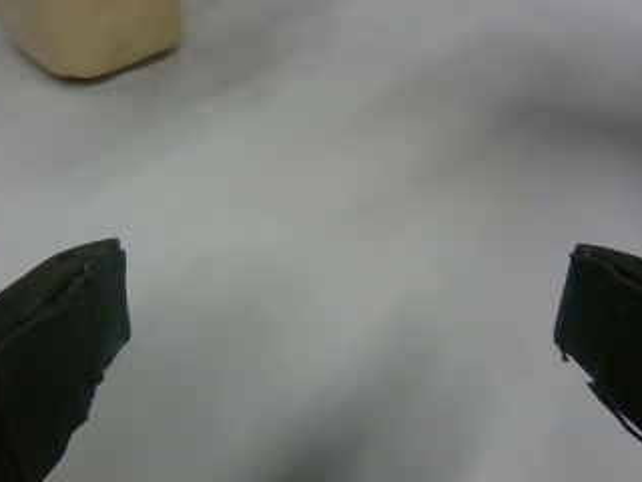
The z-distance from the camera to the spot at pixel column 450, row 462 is 14.8 centimetres.
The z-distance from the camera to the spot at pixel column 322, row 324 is 17.0 centimetres.
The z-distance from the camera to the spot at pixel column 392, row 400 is 15.7 centimetres.
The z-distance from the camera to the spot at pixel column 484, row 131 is 26.2 centimetres.
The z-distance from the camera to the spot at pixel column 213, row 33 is 28.1 centimetres.
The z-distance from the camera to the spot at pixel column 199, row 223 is 18.9 centimetres.
